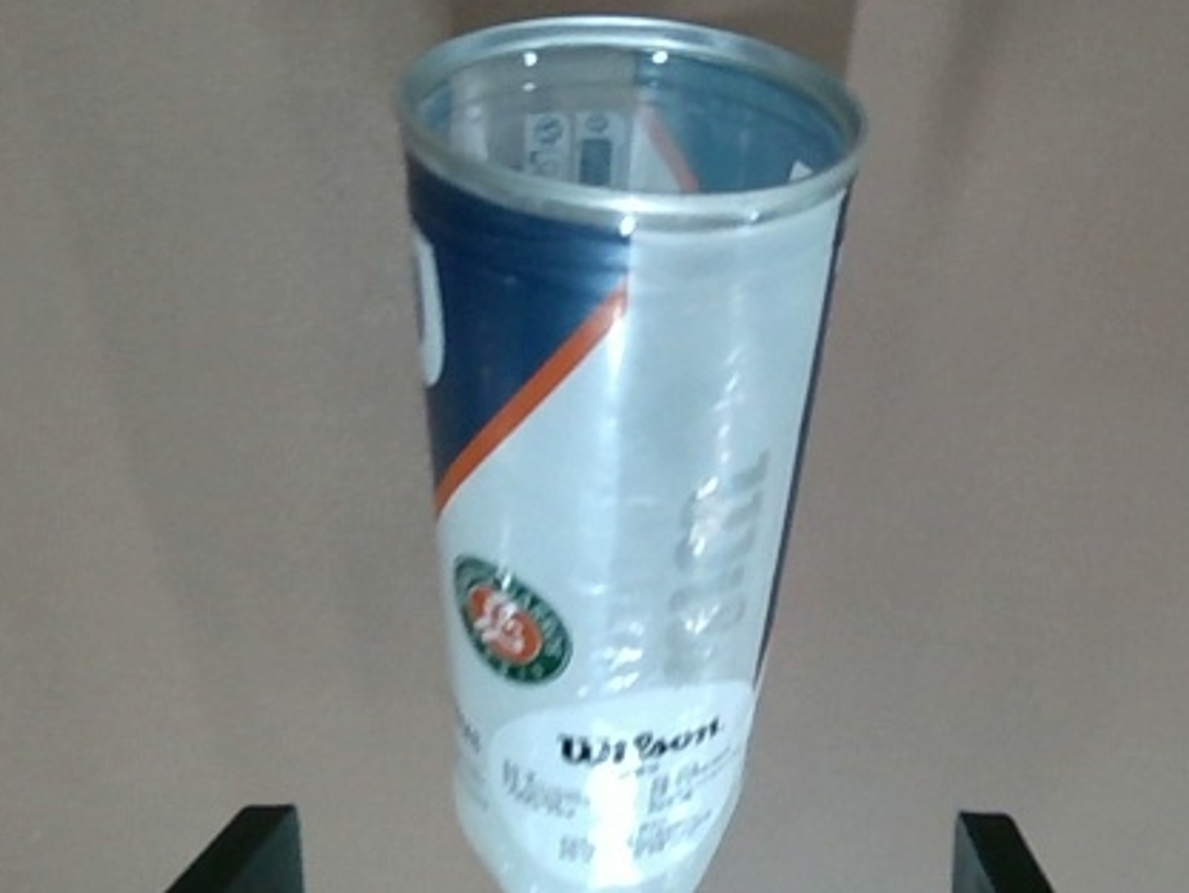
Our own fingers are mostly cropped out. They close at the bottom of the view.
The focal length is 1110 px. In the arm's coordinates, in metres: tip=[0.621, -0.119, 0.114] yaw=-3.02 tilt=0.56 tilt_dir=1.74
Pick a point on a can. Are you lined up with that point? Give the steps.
Can: pixel (640, 552)
Where the gripper would land: (629, 628)
Gap right in the picture ≈ 0.002 m
Gap up in the picture ≈ 0.018 m
Picture right, in the arm's axes = (cos(yaw), sin(yaw)) = (cos(-3.02), sin(-3.02)) = (-0.993, -0.121)
Picture up, in the arm's axes = (-sin(yaw), cos(yaw)) = (0.121, -0.993)
Move = gap right × picture right + gap up × picture up = 0.002 × (-0.993, -0.121) + 0.018 × (0.121, -0.993) = (0.000, -0.018) m
Goal = tip + move = (0.621, -0.119) + (0.000, -0.018) = (0.621, -0.137) m
Length of the move = √(0.000² + (-0.018)²) = 0.018 m
Lined up (within 0.02 m)? 0.018 < 0.02, so yes
